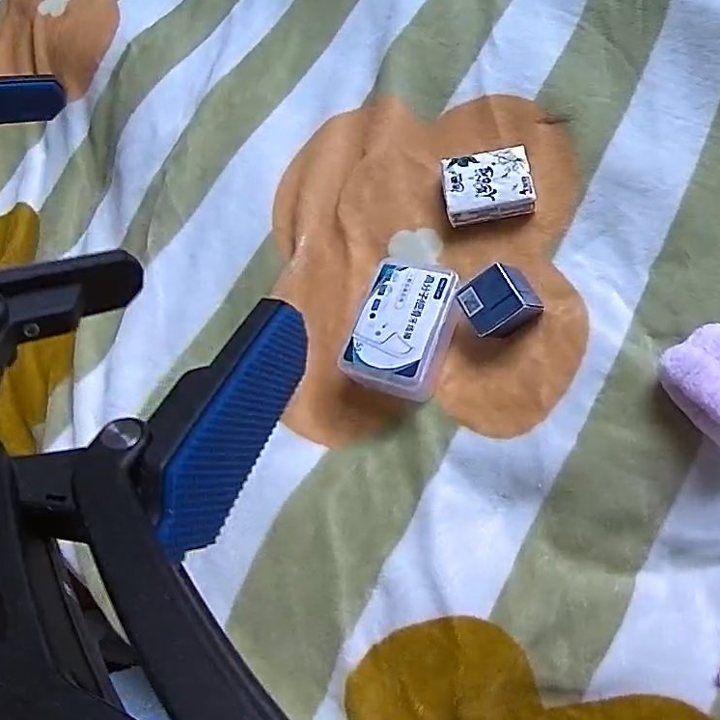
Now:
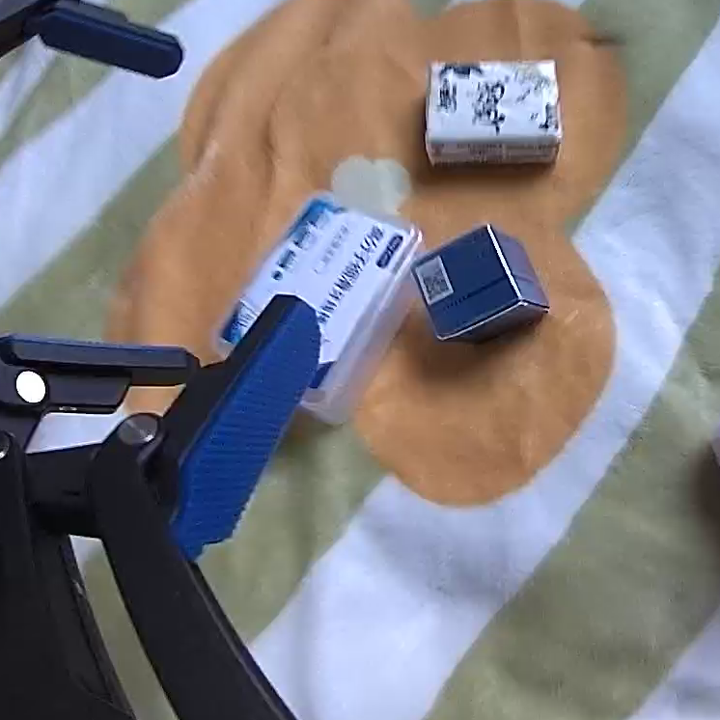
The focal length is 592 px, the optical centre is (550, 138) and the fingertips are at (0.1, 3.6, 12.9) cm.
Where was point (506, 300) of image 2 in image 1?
[516, 306]
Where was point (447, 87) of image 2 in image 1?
[455, 175]
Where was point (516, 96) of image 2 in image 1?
[502, 174]
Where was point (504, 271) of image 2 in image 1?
[511, 289]
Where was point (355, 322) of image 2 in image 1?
[428, 335]
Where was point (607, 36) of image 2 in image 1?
[557, 117]
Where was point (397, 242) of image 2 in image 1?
[444, 282]
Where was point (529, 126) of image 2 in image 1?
[513, 193]
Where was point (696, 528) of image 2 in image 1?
[656, 431]
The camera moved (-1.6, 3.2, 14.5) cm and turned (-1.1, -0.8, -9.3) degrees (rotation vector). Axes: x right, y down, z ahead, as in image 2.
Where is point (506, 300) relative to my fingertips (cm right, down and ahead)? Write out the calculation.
Match in image 1: (516, 306)
Lens distortion: small
Corrected for the turn = (516, 306) rotated by (1.1, 0.8, 9.3) degrees = (499, 287)
Shift in y = 287 − 300 = -13 px
Pixels from centre = 287 − 138 = 149 px
Depth = (focal length × move down − pixels from centre × move ahead) / shift = (592 × 3.2 − 149 × 14.5) / (-13) = (1894.4 − 2160.5) / (-13) = -266.1 / (-13) = 20.5 cm
Right of the camera ≈ -1.6 cm
Down from the camera ≈ 5.8 cm
From the fingertips = (right, down, depth) − fingertips = (-1.6, 5.8, 20.5) − (0.1, 3.6, 12.9) = (-1.7, 2.2, 7.6) cm
If I closed now, would that point be between the fingertips? no
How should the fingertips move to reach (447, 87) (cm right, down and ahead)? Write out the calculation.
Match in image 1: (455, 175)
Lens distortion: small
Corrected for the turn = (455, 175) rotated by (1.1, 0.8, 9.3) degrees = (460, 148)
Shift in y = 148 − 87 = 61 px
Pixels from centre = 148 − 138 = 10 px
Depth = (focal length × move down − pixels from centre × move ahead) / shift = (592 × 3.2 − 10 × 14.5) / 61 = (1894.4 − 145) / 61 = 1749.4 / 61 = 28.7 cm
Right of the camera = (x − centre x) × depth / focal length = (447 − 550) × 28.7 / 592 = -5.0 cm
Down from the camera = (y − centre y) × depth / focal length = (87 − 138) × 28.7 / 592 = -2.5 cm
From the fingertips = (right, down, depth) − fingertips = (-5.0, -2.5, 28.7) − (0.1, 3.6, 12.9) = (-5.1, -6.1, 15.8) cm
If I closed now, would that point be between the fingertips? no
